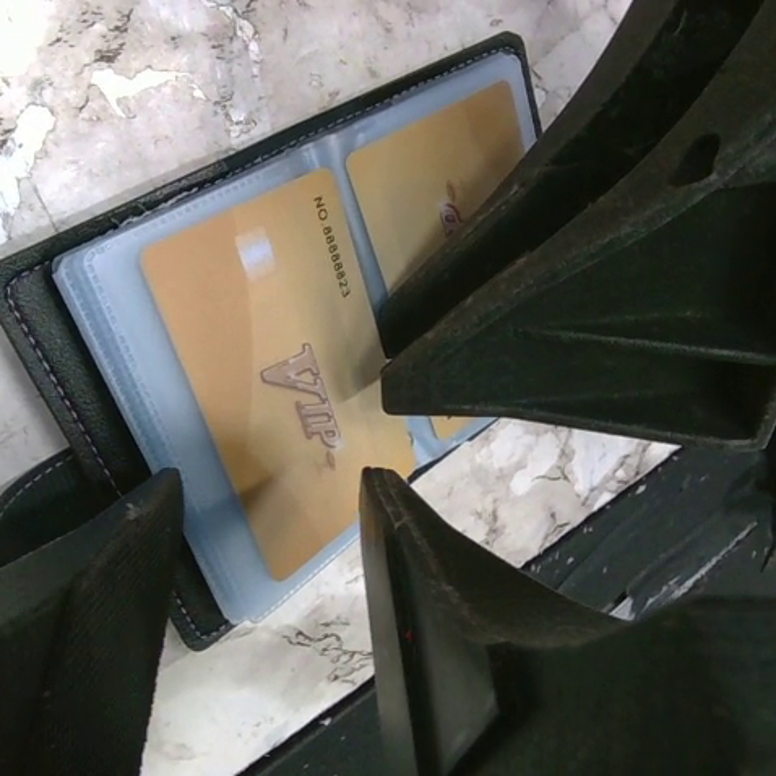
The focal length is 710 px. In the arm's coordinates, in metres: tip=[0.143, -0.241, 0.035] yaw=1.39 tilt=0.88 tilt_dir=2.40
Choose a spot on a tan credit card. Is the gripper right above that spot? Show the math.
Tan credit card: pixel (257, 288)
Where the gripper would land: (235, 466)
Error right in the picture ≈ 0.005 m
Error up in the picture ≈ 0.041 m
Picture right, in the arm's axes = (cos(yaw), sin(yaw)) = (cos(1.39), sin(1.39)) = (0.180, 0.984)
Picture up, in the arm's axes = (-sin(yaw), cos(yaw)) = (-0.984, 0.180)
Move = error right × picture right + error up × picture up = 0.005 × (0.180, 0.984) + 0.041 × (-0.984, 0.180) = (-0.039, 0.012) m
New position = tip + move = (0.143, -0.241) + (-0.039, 0.012) = (0.104, -0.229) m
Distance to move = √((-0.039)² + 0.012²) = 0.041 m
Lined up (within 0.02 m)? 0.041 ≥ 0.02, so no
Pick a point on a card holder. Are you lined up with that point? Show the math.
Card holder: pixel (104, 463)
Where the gripper would land: (235, 466)
Error right in the picture ≈ -0.029 m
Error up in the picture ≈ 0.003 m
Picture right, in the arm's axes = (cos(yaw), sin(yaw)) = (cos(1.39), sin(1.39)) = (0.180, 0.984)
Picture up, in the arm's axes = (-sin(yaw), cos(yaw)) = (-0.984, 0.180)
Move = error right × picture right + error up × picture up = -0.029 × (0.180, 0.984) + 0.003 × (-0.984, 0.180) = (-0.008, -0.028) m
New position = tip + move = (0.143, -0.241) + (-0.008, -0.028) = (0.135, -0.269) m
Distance to move = √((-0.008)² + (-0.028)²) = 0.029 m
Lined up (within 0.02 m)? 0.029 ≥ 0.02, so no
